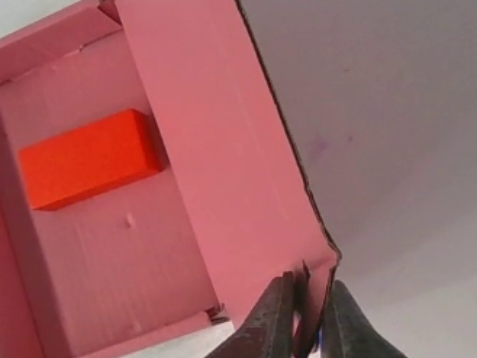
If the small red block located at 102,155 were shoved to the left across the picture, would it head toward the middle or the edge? the edge
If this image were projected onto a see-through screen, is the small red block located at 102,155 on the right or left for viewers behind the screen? right
